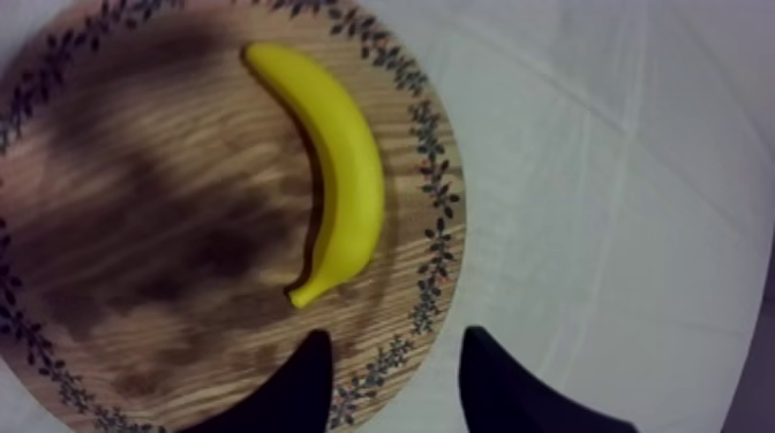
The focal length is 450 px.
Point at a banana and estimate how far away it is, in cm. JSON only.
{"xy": [305, 84], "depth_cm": 24.3}
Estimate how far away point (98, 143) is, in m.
0.212
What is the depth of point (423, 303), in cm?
30.5
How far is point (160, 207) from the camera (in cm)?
23.3
